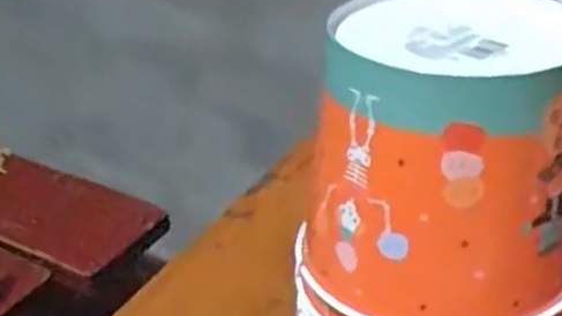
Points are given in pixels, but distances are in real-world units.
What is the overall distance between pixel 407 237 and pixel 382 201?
0.85 inches

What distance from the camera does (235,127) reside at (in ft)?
4.472

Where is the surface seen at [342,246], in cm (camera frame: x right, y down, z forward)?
(3.2, 4.6, 41.1)

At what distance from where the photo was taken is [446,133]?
14.37 inches

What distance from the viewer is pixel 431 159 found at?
371 mm

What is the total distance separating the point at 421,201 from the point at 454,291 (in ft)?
0.173

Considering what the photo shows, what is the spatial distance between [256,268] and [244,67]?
0.708 metres

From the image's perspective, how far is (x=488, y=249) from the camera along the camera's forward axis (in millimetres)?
387

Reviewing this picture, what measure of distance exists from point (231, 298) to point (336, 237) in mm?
232

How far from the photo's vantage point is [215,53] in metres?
1.327

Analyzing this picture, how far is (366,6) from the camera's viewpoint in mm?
451

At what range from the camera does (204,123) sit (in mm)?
1374

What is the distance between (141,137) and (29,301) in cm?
47.4

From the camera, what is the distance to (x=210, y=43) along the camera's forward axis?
131.8 cm

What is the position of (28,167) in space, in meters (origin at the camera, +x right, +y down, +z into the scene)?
(-0.378, 0.017, 1.225)

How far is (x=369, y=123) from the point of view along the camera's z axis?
0.381 metres

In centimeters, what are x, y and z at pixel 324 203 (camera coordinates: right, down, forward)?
(2.3, 2.4, 42.1)

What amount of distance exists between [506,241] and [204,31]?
0.984 m
